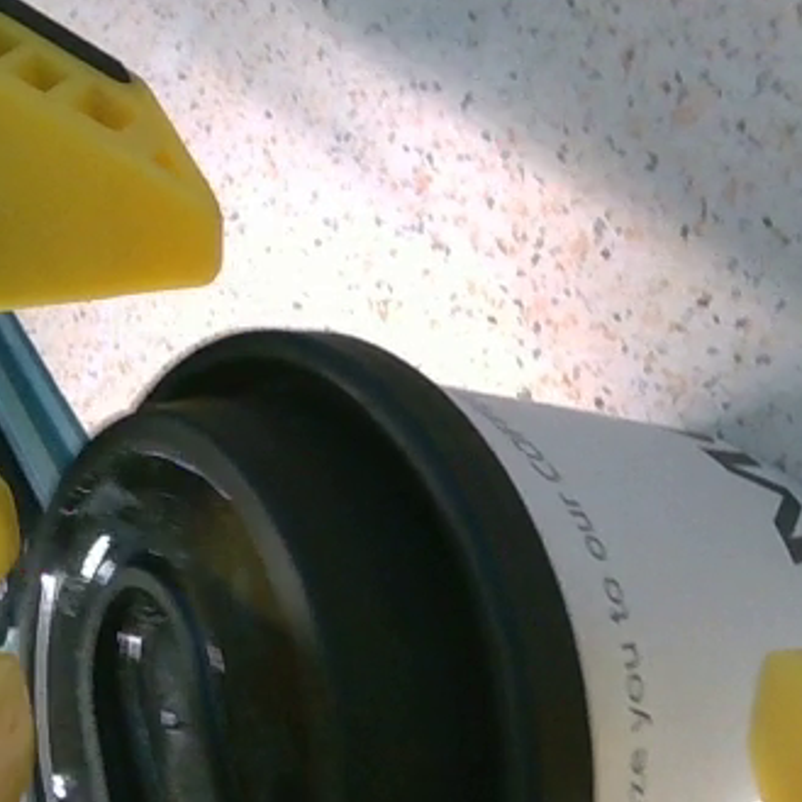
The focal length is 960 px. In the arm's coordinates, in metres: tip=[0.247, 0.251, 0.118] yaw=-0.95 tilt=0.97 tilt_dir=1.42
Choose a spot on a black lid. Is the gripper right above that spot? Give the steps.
Black lid: at (303, 652)
Going straight down, the gripper lands at: (388, 698)
Gap right in the image ≈ 0.003 m
Gap up in the image ≈ 0.005 m
Image right, in the arm's axes = (cos(yaw), sin(yaw)) = (cos(-0.95), sin(-0.95)) = (0.582, -0.813)
Image up, in the arm's axes = (-sin(yaw), cos(yaw)) = (0.813, 0.582)
Move = gap right × image right + gap up × image up = 0.003 × (0.582, -0.813) + 0.005 × (0.813, 0.582) = (0.006, 0.000) m
Goal = tip + move = (0.247, 0.251) + (0.006, 0.000) = (0.253, 0.251) m
Length of the move = √(0.006² + 0.000²) = 0.006 m
Lined up (within 0.02 m)? 0.006 < 0.02, so yes
